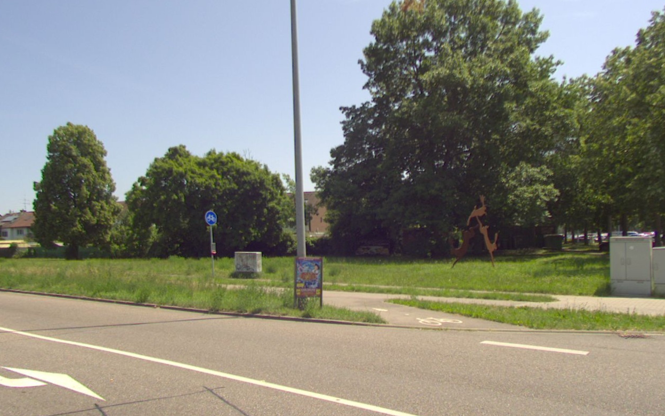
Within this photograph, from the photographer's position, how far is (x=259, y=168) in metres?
50.3

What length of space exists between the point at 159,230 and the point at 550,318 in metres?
51.2

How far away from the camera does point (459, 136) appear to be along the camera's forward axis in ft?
132

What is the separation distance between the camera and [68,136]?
56.5m

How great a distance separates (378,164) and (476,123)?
807cm

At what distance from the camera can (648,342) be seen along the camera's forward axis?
8.16 meters

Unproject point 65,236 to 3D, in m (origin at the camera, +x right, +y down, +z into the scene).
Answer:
(-28.27, 2.86, 54.84)

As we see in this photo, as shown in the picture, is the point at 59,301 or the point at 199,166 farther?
the point at 199,166

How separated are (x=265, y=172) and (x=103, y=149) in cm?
2256

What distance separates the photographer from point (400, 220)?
37510 millimetres

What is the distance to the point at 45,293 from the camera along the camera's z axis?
56.1 ft

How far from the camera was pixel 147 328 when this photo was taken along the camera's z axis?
32.0 feet

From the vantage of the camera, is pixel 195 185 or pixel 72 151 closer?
pixel 195 185

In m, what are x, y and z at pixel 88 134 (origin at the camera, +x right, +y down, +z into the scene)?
(-28.10, -8.23, 60.27)

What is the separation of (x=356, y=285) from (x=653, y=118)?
49.1ft

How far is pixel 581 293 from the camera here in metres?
15.8

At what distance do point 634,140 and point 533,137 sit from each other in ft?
53.9

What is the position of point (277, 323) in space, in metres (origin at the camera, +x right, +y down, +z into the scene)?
(-1.10, 2.23, 10.43)

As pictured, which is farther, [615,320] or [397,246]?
[397,246]

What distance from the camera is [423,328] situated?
377 inches

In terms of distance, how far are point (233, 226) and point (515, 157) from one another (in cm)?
2490

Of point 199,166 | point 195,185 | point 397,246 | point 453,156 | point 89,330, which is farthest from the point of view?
point 397,246

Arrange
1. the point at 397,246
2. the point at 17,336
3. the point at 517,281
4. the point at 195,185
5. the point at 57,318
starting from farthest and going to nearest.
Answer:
the point at 397,246 → the point at 195,185 → the point at 517,281 → the point at 57,318 → the point at 17,336
